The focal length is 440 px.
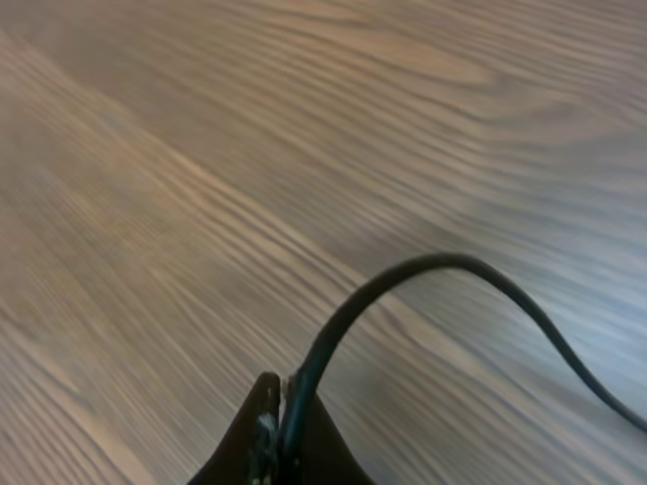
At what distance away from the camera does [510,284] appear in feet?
0.678

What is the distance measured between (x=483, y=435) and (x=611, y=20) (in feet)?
0.665

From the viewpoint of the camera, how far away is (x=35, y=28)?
34.5 cm

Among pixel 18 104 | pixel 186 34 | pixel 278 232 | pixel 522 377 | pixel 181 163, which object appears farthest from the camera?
pixel 18 104

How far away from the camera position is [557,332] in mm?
197

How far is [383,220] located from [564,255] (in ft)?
0.271

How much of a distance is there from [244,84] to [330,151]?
7.7 centimetres

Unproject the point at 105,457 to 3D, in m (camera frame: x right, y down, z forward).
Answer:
(-0.128, 0.127, 0.246)

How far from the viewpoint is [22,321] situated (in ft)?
0.938

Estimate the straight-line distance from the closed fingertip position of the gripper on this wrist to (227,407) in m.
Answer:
0.154

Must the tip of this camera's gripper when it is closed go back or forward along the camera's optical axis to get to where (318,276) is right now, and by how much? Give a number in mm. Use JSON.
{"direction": "forward", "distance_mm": 138}

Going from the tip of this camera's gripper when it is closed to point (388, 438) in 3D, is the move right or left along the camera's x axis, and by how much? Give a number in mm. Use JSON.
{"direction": "right", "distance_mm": 39}

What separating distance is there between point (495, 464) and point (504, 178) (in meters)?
0.129

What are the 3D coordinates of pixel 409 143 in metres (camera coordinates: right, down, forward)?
(0.044, -0.052, 0.234)

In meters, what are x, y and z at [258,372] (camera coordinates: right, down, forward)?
(-0.035, 0.069, 0.231)

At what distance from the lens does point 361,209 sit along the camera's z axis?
0.767 ft

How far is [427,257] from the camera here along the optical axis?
0.219 metres

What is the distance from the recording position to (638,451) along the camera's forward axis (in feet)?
0.596

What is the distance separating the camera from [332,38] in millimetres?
260

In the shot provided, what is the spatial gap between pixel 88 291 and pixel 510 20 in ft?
0.959

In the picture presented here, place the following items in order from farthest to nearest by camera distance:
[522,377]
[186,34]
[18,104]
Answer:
[18,104]
[186,34]
[522,377]

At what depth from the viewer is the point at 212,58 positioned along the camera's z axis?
0.929ft

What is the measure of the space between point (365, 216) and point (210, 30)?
0.171 m

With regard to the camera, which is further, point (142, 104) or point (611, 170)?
point (142, 104)

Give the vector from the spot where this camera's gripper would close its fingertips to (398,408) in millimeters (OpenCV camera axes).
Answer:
(43, 44, 114)

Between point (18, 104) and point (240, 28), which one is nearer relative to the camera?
point (240, 28)

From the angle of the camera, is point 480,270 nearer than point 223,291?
Yes
